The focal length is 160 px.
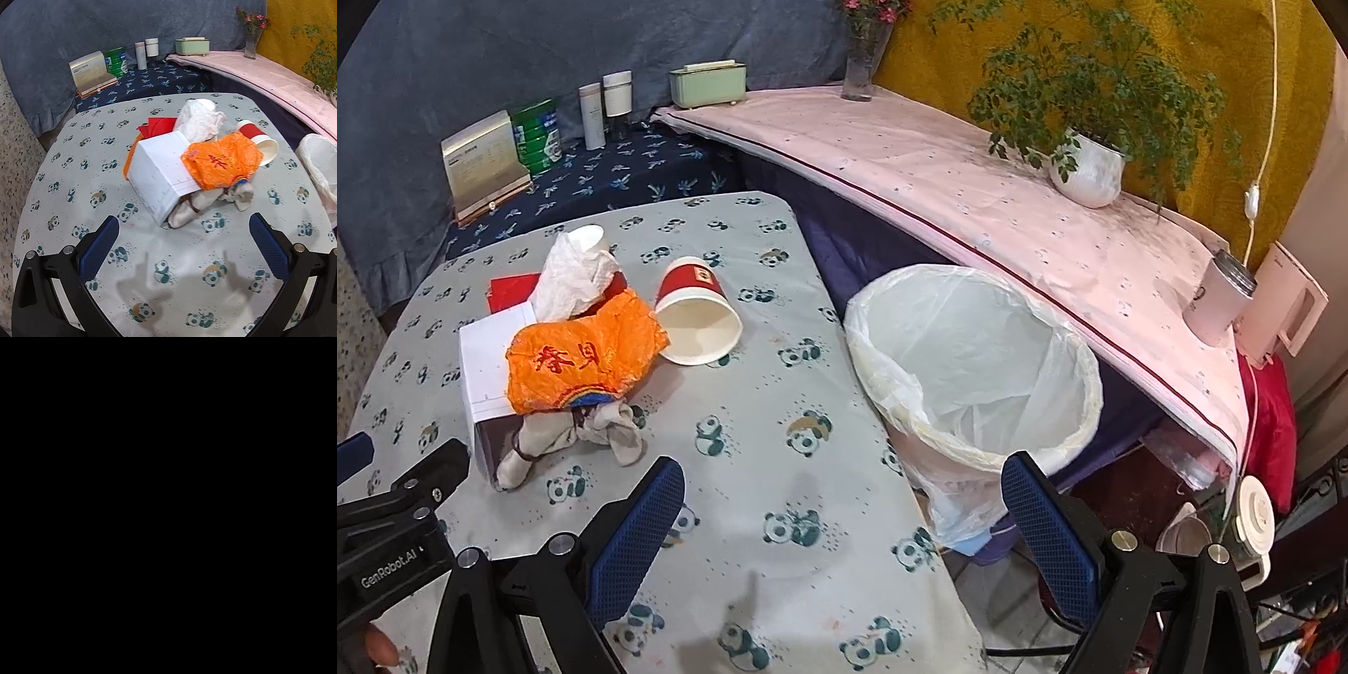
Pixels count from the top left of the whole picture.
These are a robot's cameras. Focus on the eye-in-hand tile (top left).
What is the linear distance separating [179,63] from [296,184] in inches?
36.84

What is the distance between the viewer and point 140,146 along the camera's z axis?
233mm

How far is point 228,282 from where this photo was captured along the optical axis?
0.163 m

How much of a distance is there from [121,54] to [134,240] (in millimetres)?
943

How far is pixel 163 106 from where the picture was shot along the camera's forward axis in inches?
17.96

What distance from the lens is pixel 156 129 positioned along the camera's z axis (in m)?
0.289

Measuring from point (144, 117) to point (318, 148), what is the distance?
544 millimetres

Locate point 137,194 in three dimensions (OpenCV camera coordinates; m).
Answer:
(-0.052, 0.044, 0.268)

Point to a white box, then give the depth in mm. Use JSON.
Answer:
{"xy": [160, 171], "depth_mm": 205}

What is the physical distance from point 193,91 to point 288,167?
691 mm

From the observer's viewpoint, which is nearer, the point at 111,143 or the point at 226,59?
the point at 111,143

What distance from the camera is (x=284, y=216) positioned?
20.6cm

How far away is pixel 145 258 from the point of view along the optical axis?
0.653ft

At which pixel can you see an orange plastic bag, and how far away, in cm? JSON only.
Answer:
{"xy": [221, 163], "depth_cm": 21.8}

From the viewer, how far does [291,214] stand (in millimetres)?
206

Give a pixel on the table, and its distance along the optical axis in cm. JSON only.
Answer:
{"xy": [65, 197], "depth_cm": 27.7}

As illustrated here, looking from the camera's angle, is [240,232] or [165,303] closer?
[165,303]

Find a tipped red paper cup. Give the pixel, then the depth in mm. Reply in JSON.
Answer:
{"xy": [262, 143], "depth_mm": 242}

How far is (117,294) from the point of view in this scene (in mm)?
164

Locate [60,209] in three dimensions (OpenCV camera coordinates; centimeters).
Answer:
(-21.9, 8.0, 26.1)

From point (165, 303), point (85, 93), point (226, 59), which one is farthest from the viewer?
point (226, 59)
